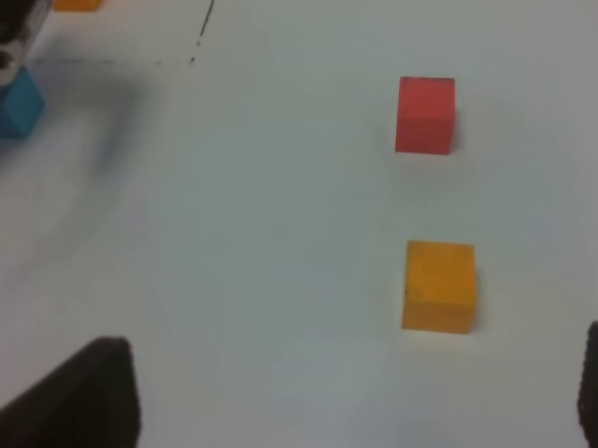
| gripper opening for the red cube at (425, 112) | 4.0 centimetres. |
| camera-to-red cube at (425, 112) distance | 43.9 centimetres. |
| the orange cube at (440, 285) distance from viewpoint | 35.7 centimetres. |
